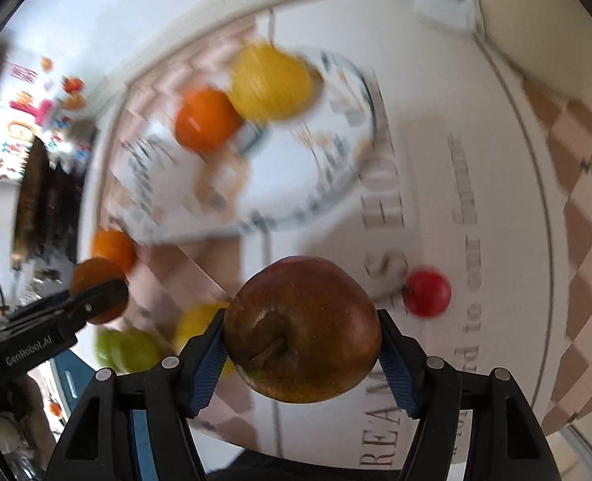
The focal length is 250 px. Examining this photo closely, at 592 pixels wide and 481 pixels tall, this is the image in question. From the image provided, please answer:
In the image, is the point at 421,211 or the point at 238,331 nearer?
the point at 238,331

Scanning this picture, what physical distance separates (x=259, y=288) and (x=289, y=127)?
145 millimetres

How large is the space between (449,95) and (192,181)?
0.239 metres

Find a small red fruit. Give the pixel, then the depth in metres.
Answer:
(428, 293), 0.125 metres

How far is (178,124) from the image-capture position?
172 mm

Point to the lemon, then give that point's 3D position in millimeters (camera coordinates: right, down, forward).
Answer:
(269,81), at (-17, -103, 137)

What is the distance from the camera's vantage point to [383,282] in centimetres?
15.6

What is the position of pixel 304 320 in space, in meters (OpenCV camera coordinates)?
(0.003, 0.026, 0.078)

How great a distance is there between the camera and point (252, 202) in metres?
0.186

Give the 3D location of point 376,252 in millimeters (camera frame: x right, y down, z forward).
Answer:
(53, 8, 160)

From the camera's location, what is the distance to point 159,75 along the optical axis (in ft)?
0.966

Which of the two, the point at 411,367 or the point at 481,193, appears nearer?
the point at 411,367

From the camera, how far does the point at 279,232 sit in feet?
0.611

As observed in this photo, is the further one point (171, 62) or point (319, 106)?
point (171, 62)

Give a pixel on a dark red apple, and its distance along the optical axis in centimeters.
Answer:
(301, 328), 7.7 centimeters

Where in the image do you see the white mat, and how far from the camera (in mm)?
[443, 224], 144 mm

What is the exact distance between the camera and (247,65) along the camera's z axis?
5.28 inches

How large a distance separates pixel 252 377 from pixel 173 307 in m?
0.175

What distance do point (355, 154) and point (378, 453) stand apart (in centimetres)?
22.8

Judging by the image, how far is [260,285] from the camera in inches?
3.47

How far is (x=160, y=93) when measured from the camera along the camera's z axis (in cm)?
28.0
